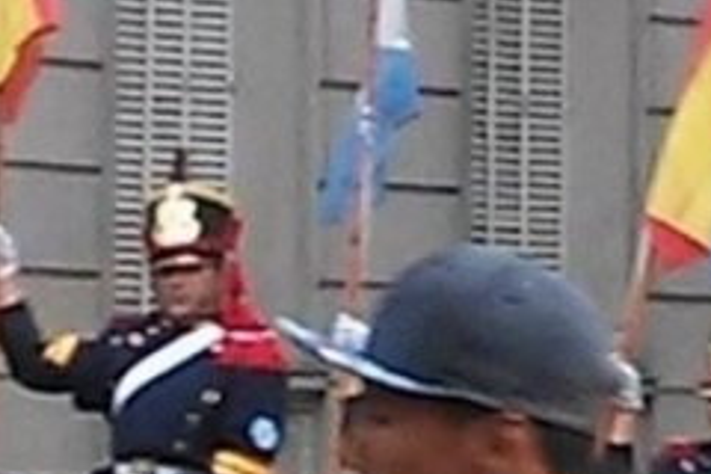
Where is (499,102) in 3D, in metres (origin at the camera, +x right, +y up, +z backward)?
(0.66, 0.62, -20.72)

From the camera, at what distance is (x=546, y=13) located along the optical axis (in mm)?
21023

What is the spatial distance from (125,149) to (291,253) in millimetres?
973

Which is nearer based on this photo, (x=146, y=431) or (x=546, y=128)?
(x=146, y=431)

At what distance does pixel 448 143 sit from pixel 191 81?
53.6 inches

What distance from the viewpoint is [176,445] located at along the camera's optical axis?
12345mm

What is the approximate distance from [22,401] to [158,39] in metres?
1.89

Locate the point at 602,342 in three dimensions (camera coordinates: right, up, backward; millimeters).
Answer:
(225, -96, -4089)

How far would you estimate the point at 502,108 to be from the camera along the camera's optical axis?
20.7 m

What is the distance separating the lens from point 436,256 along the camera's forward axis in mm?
4152

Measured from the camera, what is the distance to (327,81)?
1919 centimetres

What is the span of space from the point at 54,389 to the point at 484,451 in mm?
8878

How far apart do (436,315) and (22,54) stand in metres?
10.5

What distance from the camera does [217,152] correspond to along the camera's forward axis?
19.3 m

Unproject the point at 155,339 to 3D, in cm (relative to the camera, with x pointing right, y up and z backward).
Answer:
(-55, -28, -1238)

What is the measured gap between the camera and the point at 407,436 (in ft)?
13.3

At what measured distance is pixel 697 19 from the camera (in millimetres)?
20989

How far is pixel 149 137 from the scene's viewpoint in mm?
18898

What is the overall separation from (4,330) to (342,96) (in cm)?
632
